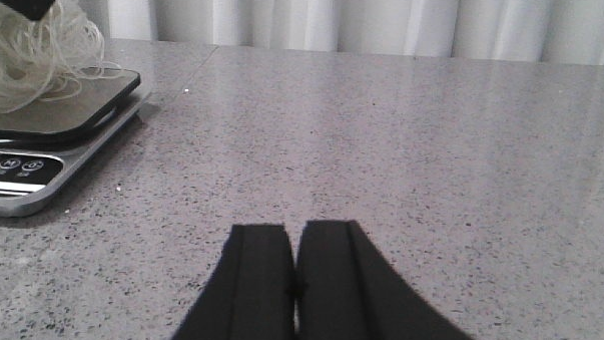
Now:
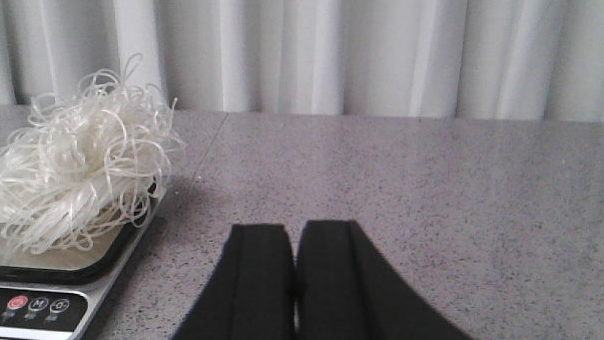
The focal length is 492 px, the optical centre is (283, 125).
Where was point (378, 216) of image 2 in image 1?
[370, 124]
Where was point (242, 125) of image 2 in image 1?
[233, 55]
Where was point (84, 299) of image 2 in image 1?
[59, 162]
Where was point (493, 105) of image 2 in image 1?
[489, 47]
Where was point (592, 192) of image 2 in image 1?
[589, 114]
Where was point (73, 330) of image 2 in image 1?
[46, 183]
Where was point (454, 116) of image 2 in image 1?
[449, 56]
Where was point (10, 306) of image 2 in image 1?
out of view
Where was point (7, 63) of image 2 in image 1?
out of view
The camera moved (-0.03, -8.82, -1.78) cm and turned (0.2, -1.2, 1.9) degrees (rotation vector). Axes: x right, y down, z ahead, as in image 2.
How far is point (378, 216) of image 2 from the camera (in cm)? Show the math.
Same point in image 1: (370, 124)
Lens distortion: small
Without the rotation = (370, 124) rotated by (-0.2, 1.2, -1.9) degrees = (381, 123)
Shift in y = 123 − 216 = -93 px
Pixels from centre = 123 − 125 = -2 px
Depth = (focal length × move down − pixels from centre × move ahead) ÷ shift = (492 × (-8.82) − (-2) × (-1.78)) ÷ (-93) = (-4339.44 − 3.56) ÷ (-93) = -4343 ÷ (-93) = 46.7 cm
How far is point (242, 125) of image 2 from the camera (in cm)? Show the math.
Same point in image 1: (233, 55)
Lens distortion: small
Without the rotation = (233, 55) rotated by (-0.2, 1.2, -1.9) degrees = (241, 58)
Shift in y = 58 − 125 = -67 px
Pixels from centre = 58 − 125 = -67 px
Depth = (focal length × move down − pixels from centre × move ahead) ÷ shift = (492 × (-8.82) − (-67) × (-1.78)) ÷ (-67) = (-4339.44 − 119.26) ÷ (-67) = -4458.7 ÷ (-67) = 66.5 cm
